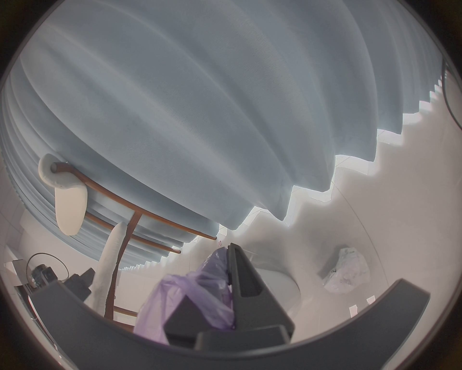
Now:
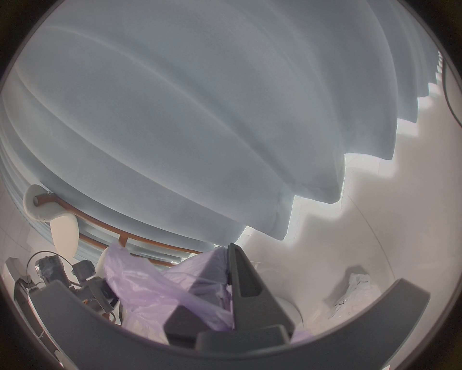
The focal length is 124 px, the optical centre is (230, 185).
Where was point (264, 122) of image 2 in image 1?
[281, 124]
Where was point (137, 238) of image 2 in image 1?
[151, 215]
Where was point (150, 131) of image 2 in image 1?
[208, 118]
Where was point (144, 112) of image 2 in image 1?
[204, 104]
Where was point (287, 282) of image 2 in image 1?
[285, 257]
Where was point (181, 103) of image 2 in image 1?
[227, 103]
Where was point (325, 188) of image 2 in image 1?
[319, 179]
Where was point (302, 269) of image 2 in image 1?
[299, 245]
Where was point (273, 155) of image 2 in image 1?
[282, 149]
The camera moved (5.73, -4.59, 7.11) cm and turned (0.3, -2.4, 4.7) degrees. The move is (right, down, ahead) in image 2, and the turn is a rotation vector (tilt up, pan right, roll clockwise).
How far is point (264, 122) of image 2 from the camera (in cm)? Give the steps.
Match in image 1: (281, 124)
Lens distortion: too large to triangulate
Depth by eye ~ 14.9 cm
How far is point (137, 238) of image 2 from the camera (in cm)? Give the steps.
Match in image 1: (151, 215)
Lens distortion: too large to triangulate
Depth by eye ~ 33.4 cm
